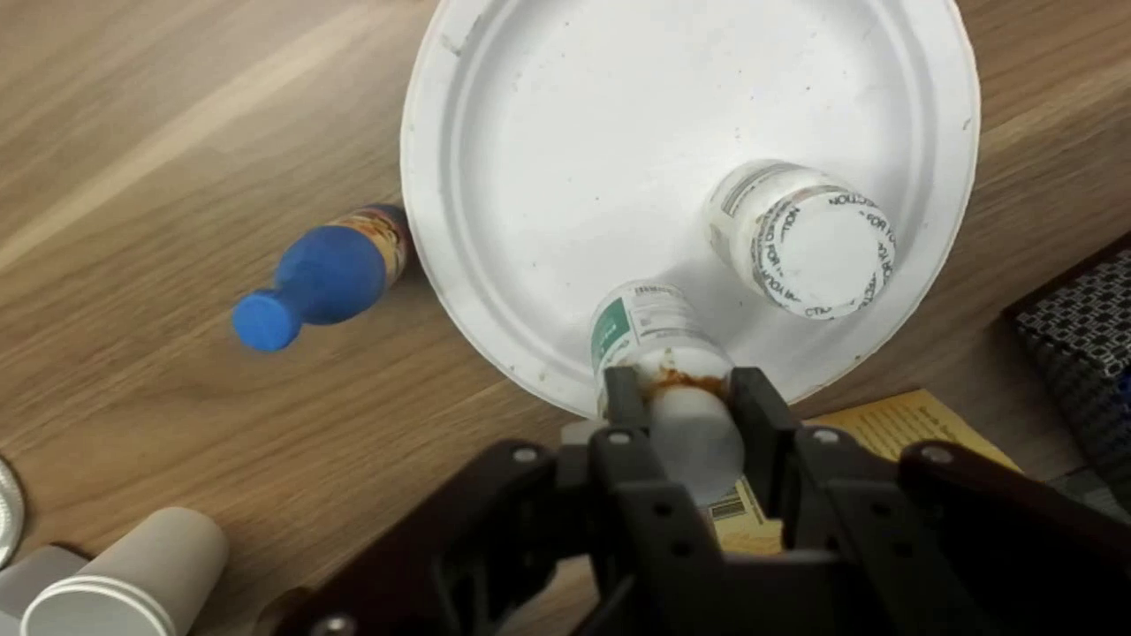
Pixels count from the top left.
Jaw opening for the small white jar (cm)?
4.0 centimeters
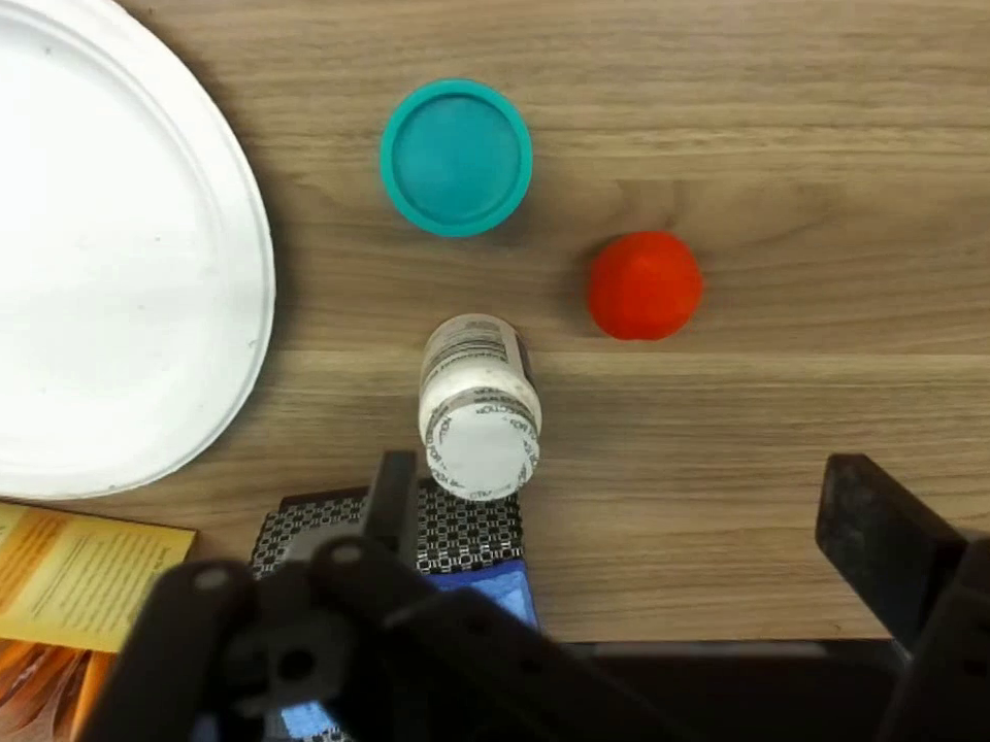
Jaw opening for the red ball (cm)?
4.4 centimeters
